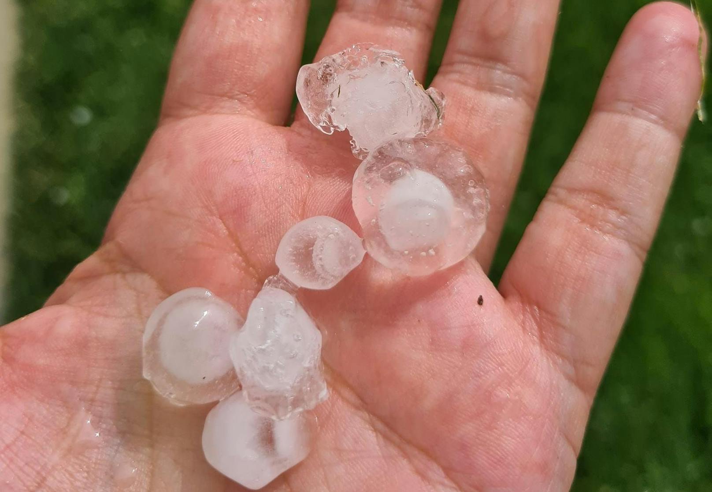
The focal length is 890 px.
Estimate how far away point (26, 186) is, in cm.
20.4
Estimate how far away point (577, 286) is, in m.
0.158
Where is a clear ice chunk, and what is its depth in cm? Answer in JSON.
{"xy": [368, 97], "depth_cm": 15.6}
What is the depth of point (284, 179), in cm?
16.0
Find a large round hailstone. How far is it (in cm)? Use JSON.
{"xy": [420, 204], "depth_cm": 14.8}
